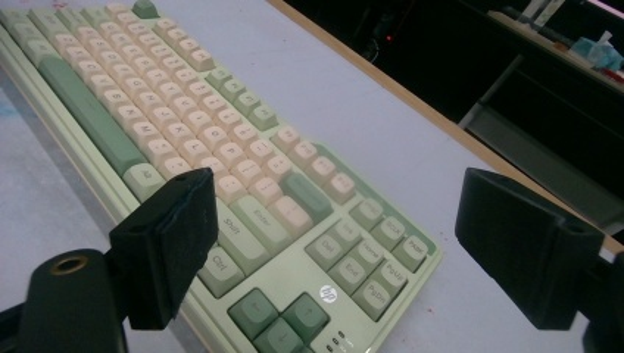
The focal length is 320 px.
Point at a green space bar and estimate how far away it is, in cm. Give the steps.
Location: (109, 137)
Edges: (78, 122), (100, 105)
Span in pixels = √((100 − 78)² + (122 − 105)²) = 28 px
Actual span ≈ 1.7 cm
Depth = focal length × actual span / span in pixels = 320 × 1.7 / 28 = 19.4 cm
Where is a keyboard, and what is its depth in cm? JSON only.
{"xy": [317, 269], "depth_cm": 18.6}
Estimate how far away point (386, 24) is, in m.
1.86
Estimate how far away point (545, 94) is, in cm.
136.2
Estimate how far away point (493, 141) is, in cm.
155.3
